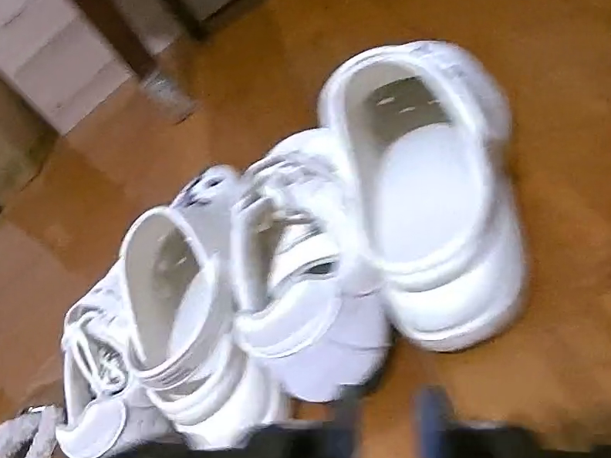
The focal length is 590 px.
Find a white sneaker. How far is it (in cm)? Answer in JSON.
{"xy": [420, 120], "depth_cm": 38.9}
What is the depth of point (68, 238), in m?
0.768
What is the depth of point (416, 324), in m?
0.317
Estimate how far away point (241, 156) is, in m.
0.622
